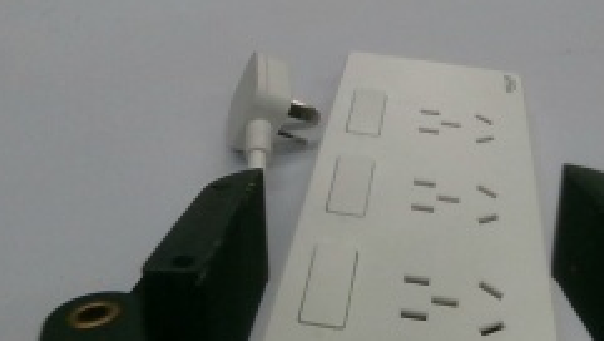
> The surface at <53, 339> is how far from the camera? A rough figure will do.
Looks like 7 cm.
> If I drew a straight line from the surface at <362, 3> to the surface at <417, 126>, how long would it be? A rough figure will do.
My estimate is 16 cm.
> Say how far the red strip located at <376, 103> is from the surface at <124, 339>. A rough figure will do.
This photo doesn't show any red strip.
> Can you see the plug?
yes
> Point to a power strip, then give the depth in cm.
<414, 239>, 18 cm
